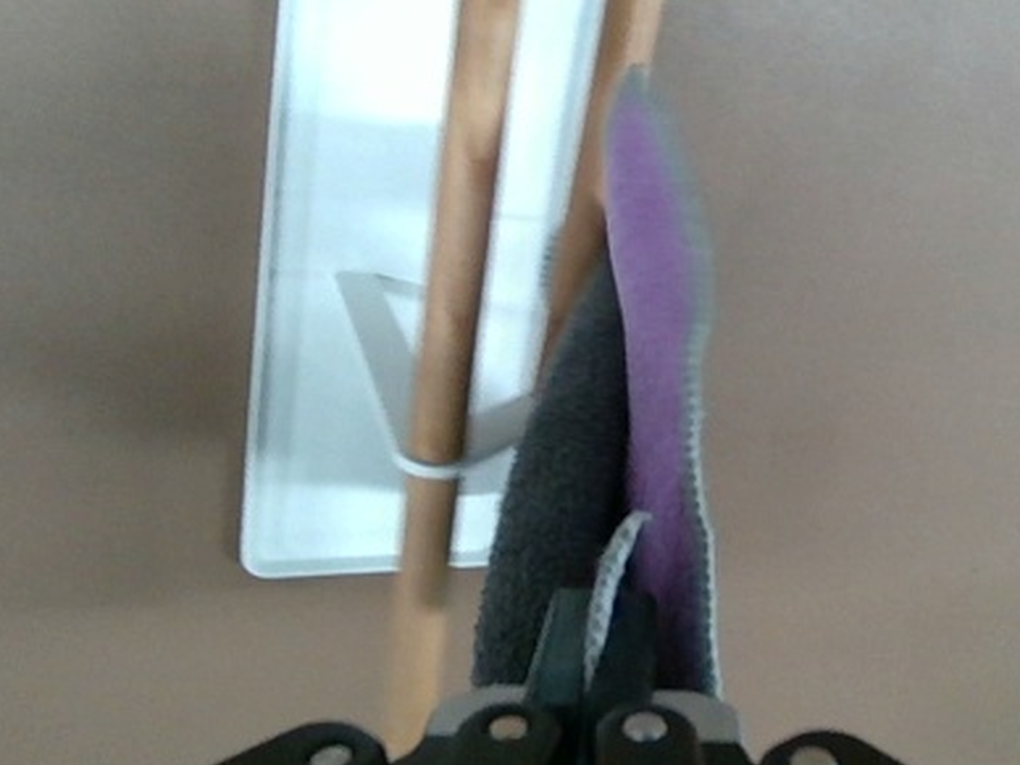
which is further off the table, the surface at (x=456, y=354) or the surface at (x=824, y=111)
surface at (x=456, y=354)
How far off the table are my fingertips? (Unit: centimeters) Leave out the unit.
23.4
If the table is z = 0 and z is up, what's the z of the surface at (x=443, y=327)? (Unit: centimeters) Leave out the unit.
13.1
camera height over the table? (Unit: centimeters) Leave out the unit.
35.5
